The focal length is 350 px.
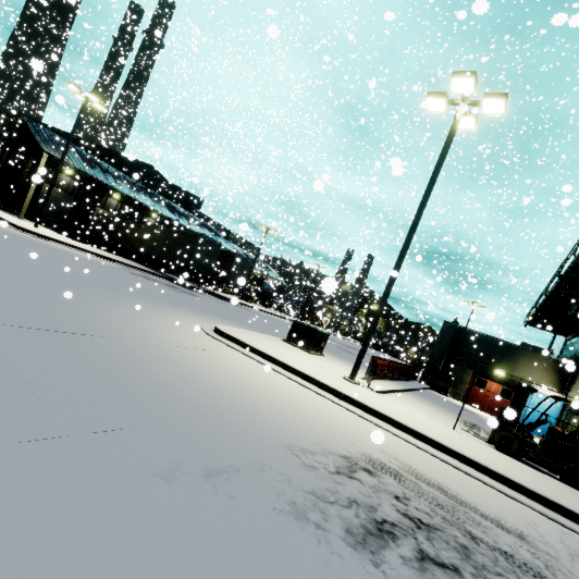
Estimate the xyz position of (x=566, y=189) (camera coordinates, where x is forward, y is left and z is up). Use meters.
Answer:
(7.27, -5.61, 1.98)

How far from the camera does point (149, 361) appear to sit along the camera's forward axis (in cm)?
589

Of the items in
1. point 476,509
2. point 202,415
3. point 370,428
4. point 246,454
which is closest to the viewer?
point 246,454

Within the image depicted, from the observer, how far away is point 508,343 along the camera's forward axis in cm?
2384

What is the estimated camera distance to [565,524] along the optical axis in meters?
6.01

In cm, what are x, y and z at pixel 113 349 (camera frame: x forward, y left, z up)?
(577, 297, -104)

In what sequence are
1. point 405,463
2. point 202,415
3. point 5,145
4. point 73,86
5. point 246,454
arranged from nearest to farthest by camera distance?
point 246,454 → point 202,415 → point 405,463 → point 73,86 → point 5,145

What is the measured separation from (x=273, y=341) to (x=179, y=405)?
31.0 ft

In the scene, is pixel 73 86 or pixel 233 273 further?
pixel 233 273

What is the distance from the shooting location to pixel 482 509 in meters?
5.21

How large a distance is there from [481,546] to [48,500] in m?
4.56

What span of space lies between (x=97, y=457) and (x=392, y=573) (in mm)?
2676

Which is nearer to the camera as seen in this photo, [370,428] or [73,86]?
[370,428]

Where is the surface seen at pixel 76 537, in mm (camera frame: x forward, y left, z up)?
(2012, 1295, -1511)

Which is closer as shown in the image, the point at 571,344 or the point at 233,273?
the point at 571,344

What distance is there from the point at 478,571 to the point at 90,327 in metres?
6.88

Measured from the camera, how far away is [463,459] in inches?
286

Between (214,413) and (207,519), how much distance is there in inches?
87.5

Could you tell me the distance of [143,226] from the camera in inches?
1257

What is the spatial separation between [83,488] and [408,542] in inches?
123

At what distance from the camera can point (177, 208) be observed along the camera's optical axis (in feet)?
140

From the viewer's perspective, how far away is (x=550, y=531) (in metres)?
5.48

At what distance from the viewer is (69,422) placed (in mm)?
3163
